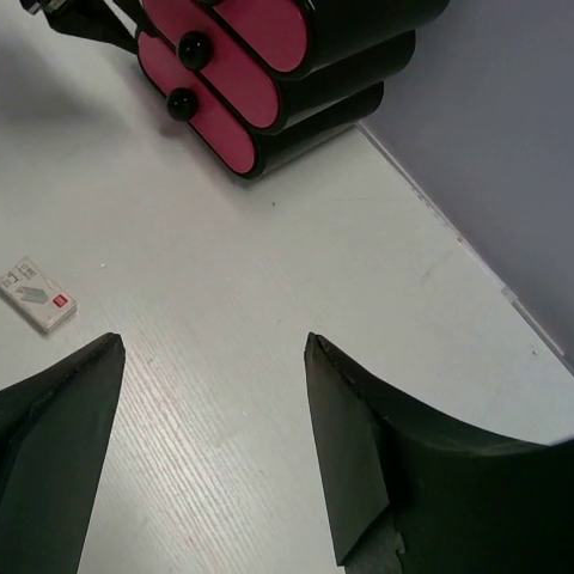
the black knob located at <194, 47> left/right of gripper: Left.
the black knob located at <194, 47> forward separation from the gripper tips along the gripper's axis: 33 cm.
